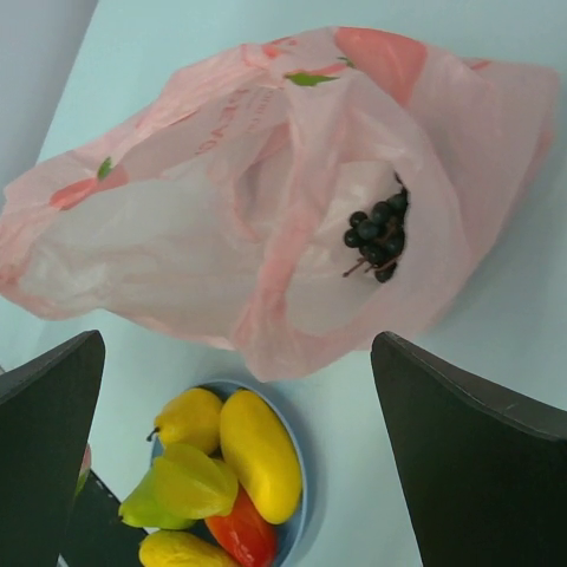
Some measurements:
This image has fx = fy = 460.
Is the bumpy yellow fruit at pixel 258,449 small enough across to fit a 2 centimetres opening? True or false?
false
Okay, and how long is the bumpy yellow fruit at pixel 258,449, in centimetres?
11 centimetres
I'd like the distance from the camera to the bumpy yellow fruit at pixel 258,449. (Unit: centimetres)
41 centimetres
